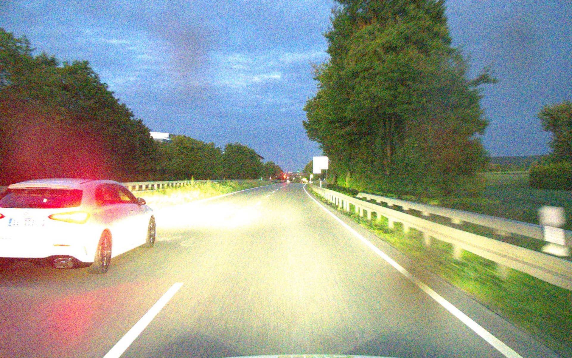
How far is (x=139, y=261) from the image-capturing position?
28.0ft

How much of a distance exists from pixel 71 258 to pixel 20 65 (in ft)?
109

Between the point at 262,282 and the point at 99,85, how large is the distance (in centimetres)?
4633

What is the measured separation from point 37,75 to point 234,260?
3120 centimetres

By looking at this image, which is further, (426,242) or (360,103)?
(360,103)

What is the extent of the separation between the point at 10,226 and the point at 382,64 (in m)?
17.5

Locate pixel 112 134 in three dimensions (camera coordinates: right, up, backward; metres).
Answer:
(-17.87, 3.96, -48.31)

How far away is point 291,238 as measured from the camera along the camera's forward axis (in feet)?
39.4

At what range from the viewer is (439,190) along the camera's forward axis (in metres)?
17.0

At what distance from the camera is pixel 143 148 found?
208ft

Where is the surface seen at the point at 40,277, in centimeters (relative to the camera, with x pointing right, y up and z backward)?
(-302, -116, -582)

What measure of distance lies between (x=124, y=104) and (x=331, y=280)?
55.6m

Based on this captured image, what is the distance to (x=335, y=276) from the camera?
24.6 ft

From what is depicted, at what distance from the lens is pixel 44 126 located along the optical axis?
33.9 metres

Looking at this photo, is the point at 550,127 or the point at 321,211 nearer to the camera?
the point at 321,211

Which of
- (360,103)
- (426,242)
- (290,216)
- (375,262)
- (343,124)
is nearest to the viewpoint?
(375,262)

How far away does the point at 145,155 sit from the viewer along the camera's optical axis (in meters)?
64.5

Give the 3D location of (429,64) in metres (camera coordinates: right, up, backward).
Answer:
(5.88, 4.50, -20.42)

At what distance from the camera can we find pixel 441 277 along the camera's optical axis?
7.54 m

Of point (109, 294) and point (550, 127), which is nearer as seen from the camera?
point (109, 294)

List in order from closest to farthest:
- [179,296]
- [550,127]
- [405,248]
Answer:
[179,296] → [405,248] → [550,127]

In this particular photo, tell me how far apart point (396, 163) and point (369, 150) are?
7.08 m

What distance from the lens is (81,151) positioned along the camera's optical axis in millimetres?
53391
